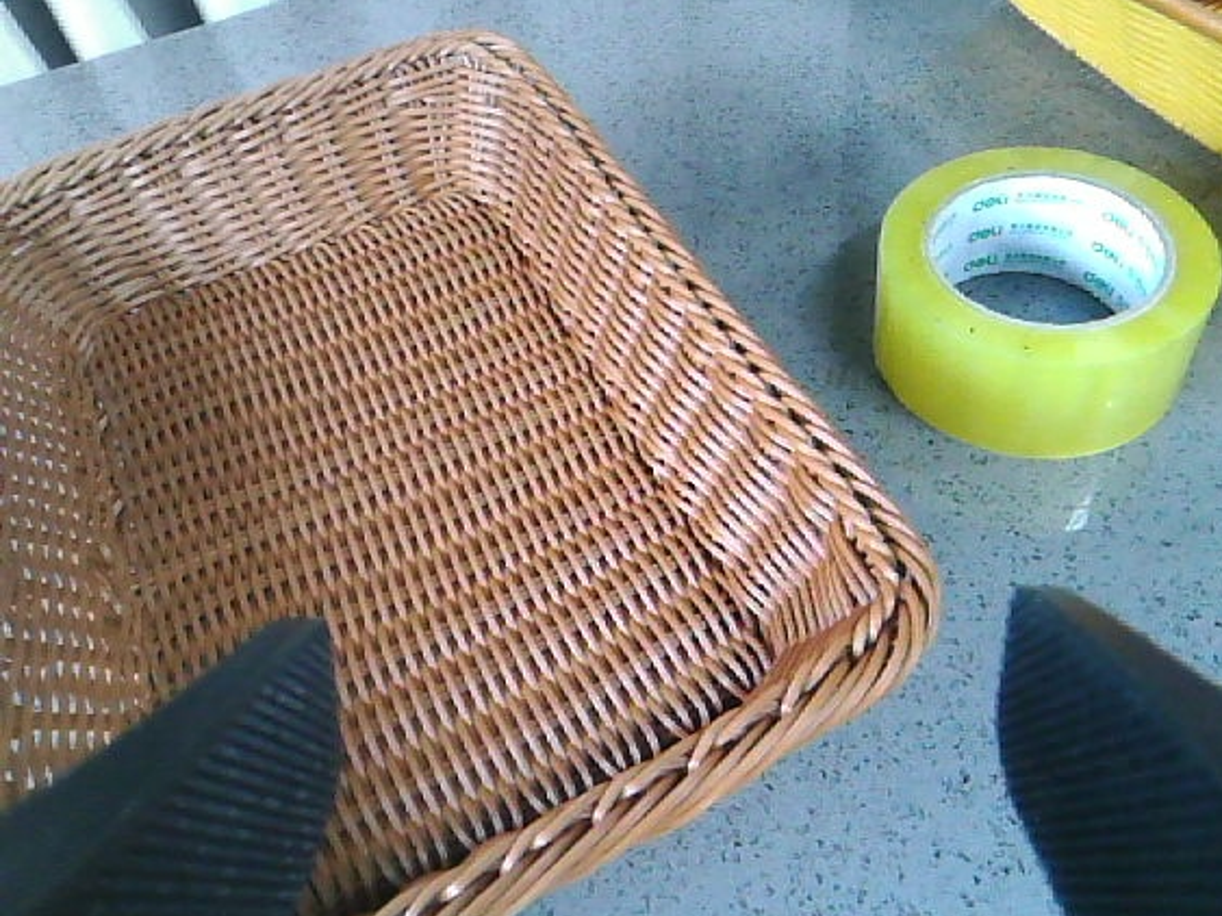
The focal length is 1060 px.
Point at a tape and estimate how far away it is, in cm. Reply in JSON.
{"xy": [1006, 383], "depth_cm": 34.3}
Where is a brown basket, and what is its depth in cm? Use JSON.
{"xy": [363, 354], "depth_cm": 40.6}
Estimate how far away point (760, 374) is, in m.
0.314
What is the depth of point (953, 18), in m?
0.551
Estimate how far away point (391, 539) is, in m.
0.349
